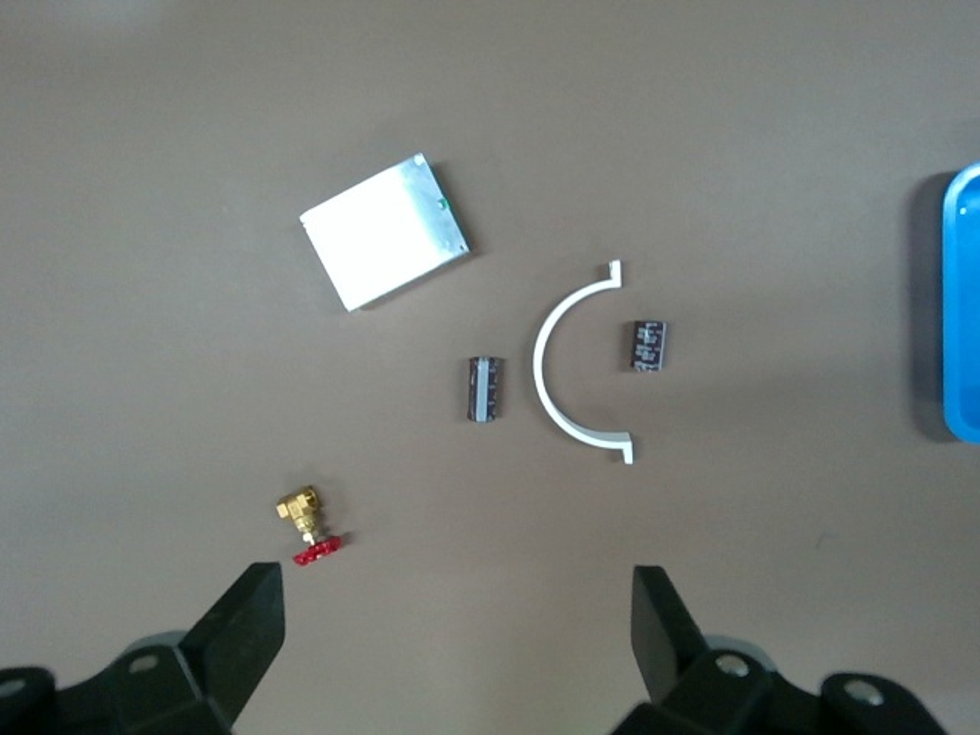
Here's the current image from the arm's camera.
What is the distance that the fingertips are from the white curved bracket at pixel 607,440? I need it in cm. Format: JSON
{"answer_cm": 44.3}
